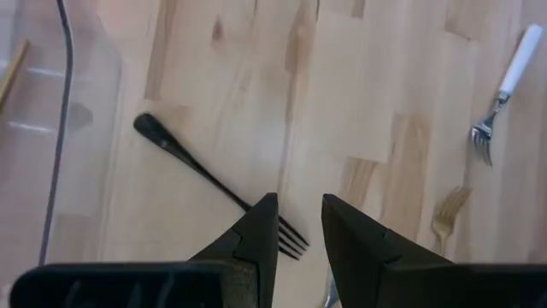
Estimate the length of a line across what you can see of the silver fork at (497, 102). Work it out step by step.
Real size ~ 14.5 cm
Opposite edges: (478, 154), (526, 29)
Apparent size = sqrt((526 - 478)**2 + (154 - 29)**2) = 134 px
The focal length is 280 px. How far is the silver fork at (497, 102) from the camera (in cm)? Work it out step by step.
Depth = focal length * real size / apparent size = 280 * 14.5 / 134 = 30.3 cm
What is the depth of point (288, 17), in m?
0.241
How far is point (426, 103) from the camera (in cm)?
26.7
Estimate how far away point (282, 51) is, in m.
0.239
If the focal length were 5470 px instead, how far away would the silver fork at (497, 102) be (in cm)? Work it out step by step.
Depth = focal length * real size / apparent size = 5470 * 14.5 / 134 = 591.9 cm
